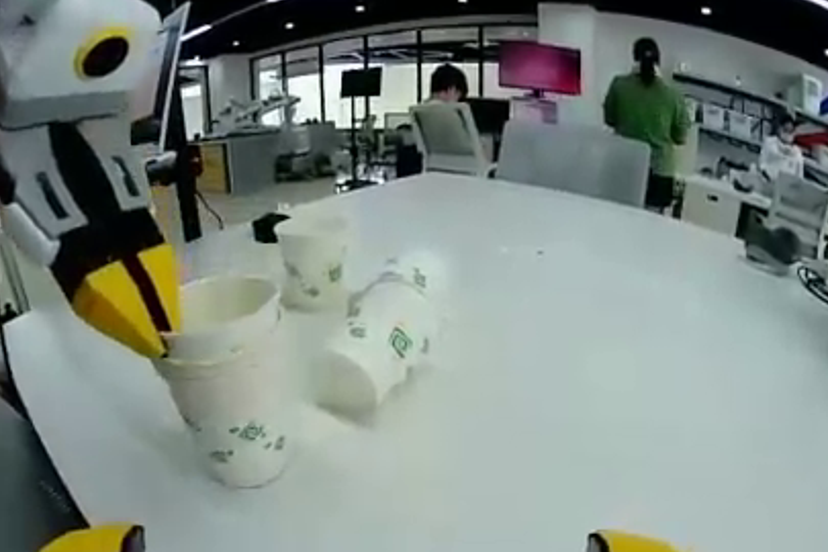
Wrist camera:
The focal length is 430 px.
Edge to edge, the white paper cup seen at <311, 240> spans 5.8 centimeters.
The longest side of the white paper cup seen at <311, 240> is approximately 9.9 centimeters.
